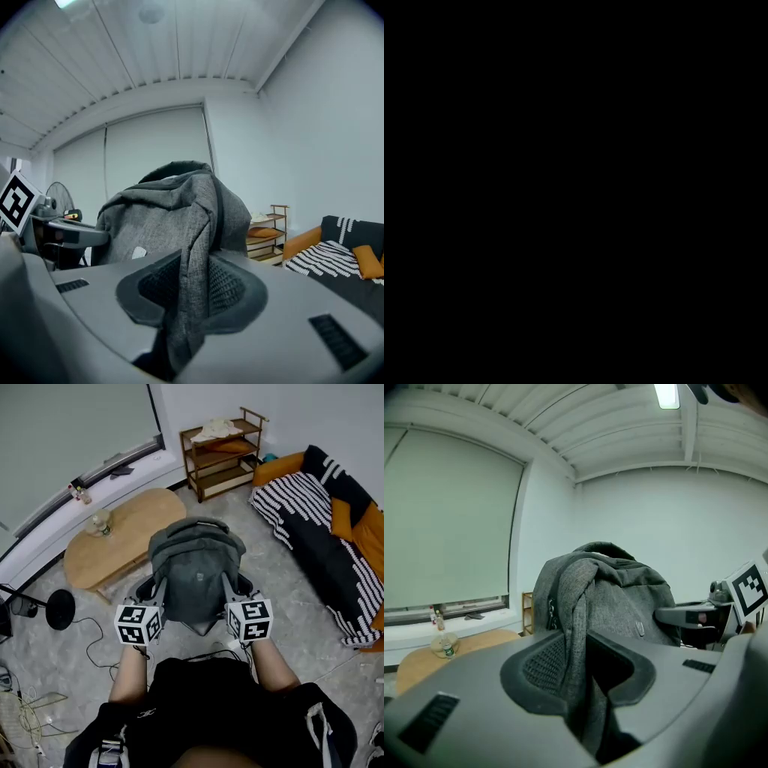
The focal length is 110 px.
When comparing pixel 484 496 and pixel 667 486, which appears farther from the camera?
pixel 667 486

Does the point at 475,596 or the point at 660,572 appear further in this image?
the point at 660,572

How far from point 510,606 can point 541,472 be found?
2.397m

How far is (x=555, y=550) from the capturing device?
212.3 cm

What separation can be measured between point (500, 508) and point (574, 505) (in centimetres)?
163.4

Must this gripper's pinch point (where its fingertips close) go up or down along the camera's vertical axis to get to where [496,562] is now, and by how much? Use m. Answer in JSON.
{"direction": "up", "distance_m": 0.257}

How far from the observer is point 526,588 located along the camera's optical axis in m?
1.706

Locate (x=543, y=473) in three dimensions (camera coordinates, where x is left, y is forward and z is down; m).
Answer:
(0.594, 1.582, -1.833)

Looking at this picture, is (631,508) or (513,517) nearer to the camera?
(513,517)

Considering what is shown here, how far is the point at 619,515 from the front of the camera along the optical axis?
6.300 ft

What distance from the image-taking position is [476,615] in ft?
4.372

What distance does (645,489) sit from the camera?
1.595 metres

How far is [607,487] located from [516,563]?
2.329m

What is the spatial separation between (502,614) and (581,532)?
2171 millimetres

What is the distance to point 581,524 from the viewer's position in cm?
237.9

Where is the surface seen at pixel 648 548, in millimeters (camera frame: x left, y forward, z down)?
(-1205, 1671, -469)

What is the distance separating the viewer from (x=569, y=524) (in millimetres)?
2337

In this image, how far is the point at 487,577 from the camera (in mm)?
1418

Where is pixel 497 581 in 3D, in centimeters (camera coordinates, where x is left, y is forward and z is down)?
(119.7, 154.4, 8.8)

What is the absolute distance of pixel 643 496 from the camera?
1.637m

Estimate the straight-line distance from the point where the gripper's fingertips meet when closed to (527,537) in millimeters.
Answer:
1783

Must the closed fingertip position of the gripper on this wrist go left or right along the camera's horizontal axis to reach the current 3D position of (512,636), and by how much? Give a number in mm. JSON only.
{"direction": "left", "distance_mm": 688}

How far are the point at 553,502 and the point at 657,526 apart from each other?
1901 mm

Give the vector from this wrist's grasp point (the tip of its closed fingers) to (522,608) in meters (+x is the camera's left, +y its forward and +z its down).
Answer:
(0.858, 1.560, 0.465)

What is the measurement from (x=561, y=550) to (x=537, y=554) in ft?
1.873
